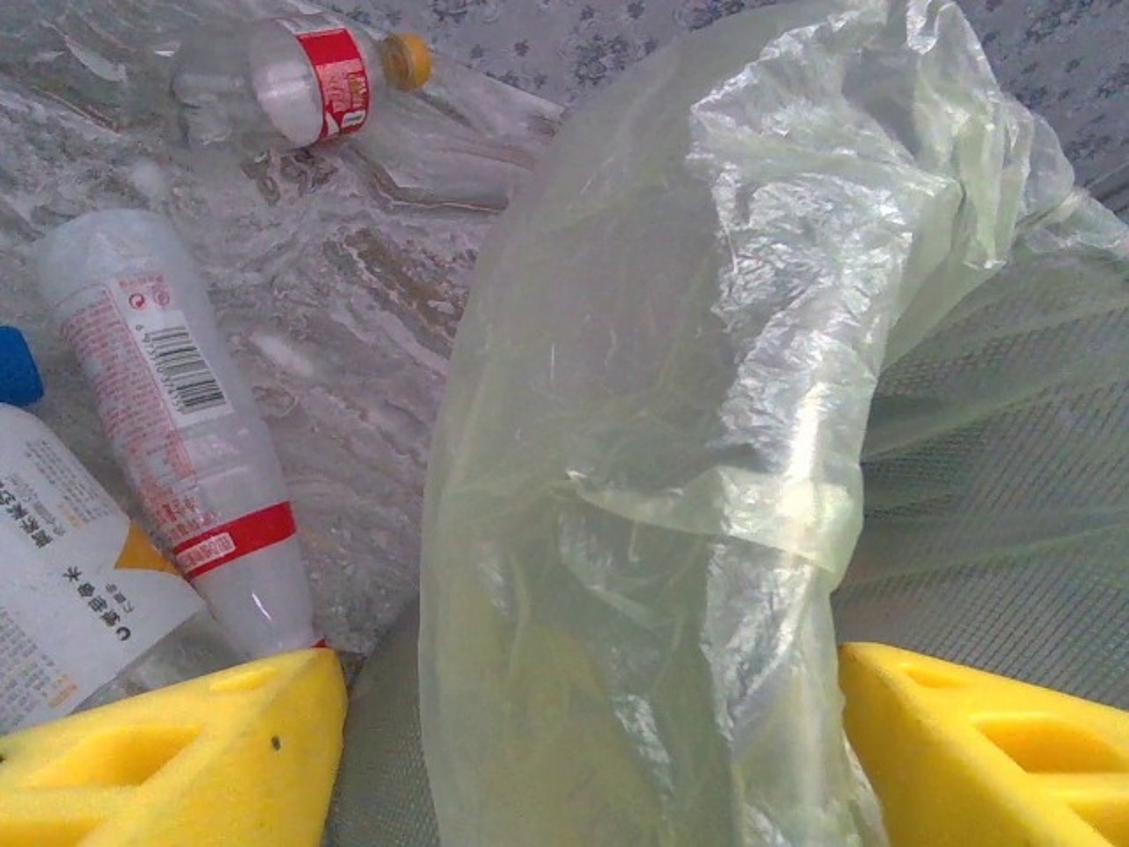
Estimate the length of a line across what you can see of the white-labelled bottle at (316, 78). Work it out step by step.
Physical size ≈ 14.1 cm
Opposite edges: (176, 96), (429, 65)
Size in pixels = √((429 - 176)² + (96 - 65)²) = 255 px
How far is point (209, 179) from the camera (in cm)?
36.0
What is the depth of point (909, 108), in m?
0.104
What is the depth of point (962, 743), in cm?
6.3
